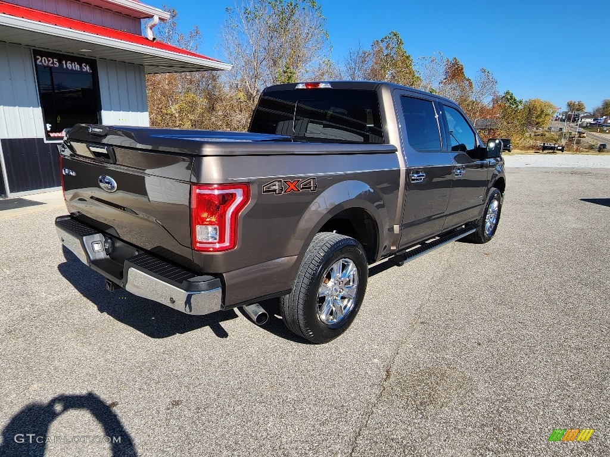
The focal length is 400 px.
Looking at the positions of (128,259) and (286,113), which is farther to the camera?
(286,113)

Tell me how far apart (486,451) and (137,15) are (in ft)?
41.6

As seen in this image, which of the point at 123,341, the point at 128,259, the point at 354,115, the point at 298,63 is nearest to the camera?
the point at 128,259

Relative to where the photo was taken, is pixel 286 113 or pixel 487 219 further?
pixel 487 219

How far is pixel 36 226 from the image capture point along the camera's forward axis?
20.4ft

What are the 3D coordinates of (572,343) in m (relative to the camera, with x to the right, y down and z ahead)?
(2.15, 0.93, 3.25)

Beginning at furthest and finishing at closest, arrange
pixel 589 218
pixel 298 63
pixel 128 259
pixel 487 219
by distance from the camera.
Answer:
pixel 298 63, pixel 589 218, pixel 487 219, pixel 128 259

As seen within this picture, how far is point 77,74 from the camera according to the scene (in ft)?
30.8

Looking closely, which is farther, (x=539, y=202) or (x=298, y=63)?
(x=298, y=63)

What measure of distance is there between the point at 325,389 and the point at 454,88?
4332 cm

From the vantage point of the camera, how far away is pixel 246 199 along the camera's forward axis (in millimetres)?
2293

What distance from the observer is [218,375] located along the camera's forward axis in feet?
8.89

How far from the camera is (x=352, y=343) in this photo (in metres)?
3.19

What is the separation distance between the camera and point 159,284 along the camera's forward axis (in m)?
2.37

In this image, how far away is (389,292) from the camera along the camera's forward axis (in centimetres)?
422

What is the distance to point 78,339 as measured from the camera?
3096mm

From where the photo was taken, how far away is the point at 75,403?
94.2 inches

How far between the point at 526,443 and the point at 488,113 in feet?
171

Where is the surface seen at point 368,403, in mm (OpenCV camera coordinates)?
(391, 1080, 2488)

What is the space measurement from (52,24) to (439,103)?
6.96 metres

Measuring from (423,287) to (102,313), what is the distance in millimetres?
3180

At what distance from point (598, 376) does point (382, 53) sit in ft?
115

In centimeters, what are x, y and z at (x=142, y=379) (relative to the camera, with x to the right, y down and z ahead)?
(-106, 99, 264)
